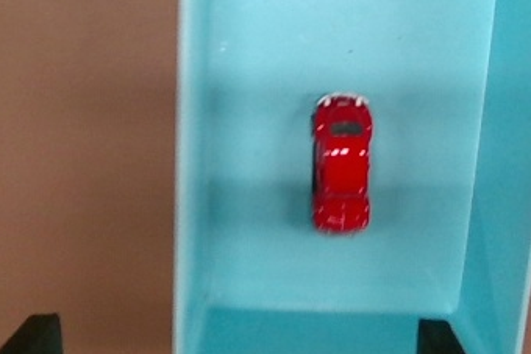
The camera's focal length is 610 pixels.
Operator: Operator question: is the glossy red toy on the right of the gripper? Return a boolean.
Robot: true
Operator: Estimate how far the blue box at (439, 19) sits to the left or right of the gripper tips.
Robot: 135 mm to the right
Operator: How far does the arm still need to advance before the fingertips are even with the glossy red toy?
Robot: 292 mm
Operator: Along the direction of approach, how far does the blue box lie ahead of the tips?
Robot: 323 mm
